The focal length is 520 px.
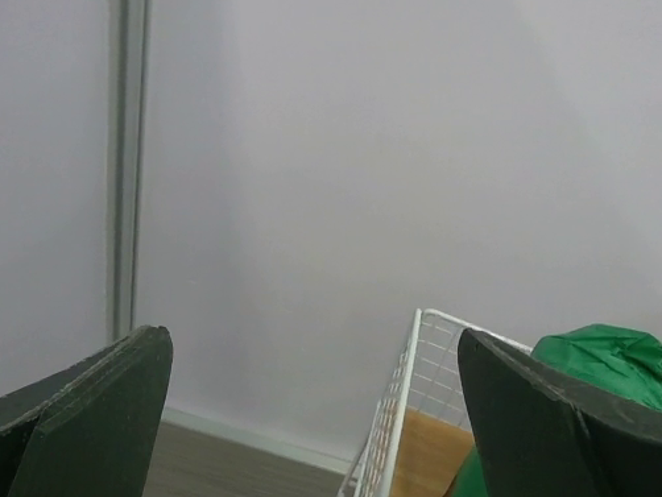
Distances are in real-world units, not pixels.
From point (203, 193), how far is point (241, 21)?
0.19 metres

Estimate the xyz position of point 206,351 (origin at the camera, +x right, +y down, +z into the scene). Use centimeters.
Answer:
(-17.5, 14.4, 71.7)

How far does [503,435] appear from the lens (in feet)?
0.37

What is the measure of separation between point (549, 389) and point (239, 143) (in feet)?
1.68

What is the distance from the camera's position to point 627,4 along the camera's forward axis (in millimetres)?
461

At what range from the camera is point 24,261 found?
0.46 metres

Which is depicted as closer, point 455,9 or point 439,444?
point 439,444

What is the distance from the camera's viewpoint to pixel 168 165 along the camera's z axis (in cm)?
59.0

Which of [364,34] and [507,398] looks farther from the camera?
[364,34]

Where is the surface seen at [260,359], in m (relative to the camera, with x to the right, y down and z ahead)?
(-0.098, 0.153, 0.708)

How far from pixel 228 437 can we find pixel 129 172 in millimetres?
410

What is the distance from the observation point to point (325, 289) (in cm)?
63.8

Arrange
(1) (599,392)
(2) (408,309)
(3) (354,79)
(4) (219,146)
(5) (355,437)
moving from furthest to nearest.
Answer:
(5) (355,437) > (2) (408,309) > (4) (219,146) > (3) (354,79) > (1) (599,392)

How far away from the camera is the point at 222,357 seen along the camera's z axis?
0.72 metres

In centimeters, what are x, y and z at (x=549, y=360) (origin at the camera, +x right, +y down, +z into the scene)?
(8.1, 4.2, 19.1)

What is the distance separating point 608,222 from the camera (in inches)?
21.54

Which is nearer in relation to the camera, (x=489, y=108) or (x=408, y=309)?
(x=489, y=108)

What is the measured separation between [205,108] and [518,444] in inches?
20.35

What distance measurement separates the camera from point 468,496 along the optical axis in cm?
20.3

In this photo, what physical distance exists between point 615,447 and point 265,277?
0.59 metres

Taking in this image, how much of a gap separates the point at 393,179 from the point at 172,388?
0.46 m

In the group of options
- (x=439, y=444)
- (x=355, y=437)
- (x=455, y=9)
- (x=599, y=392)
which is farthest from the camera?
(x=355, y=437)

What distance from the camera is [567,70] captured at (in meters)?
0.49
